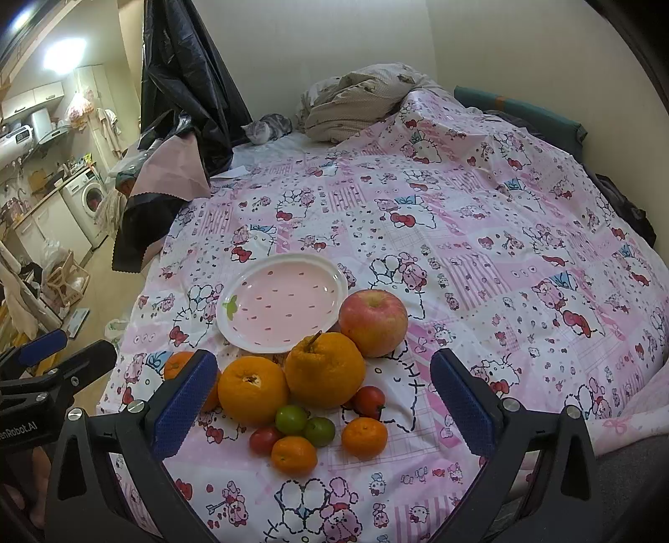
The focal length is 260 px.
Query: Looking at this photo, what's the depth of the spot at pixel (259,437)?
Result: 222 millimetres
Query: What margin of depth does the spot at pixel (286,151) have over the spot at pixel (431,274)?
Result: 662 millimetres
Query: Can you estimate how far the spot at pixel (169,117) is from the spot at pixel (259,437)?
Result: 1293 millimetres
